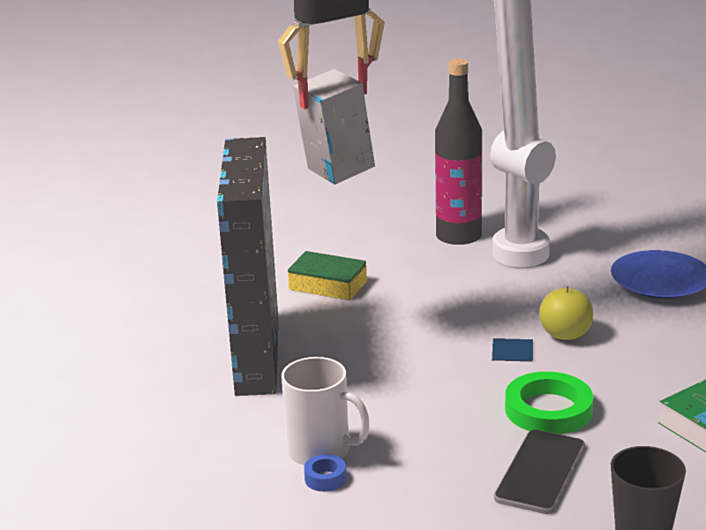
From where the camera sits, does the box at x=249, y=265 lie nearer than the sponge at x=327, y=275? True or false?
true

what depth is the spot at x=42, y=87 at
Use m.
3.00

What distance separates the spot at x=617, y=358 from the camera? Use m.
1.93

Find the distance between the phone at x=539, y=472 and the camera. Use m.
1.68

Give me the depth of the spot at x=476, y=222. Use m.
2.25

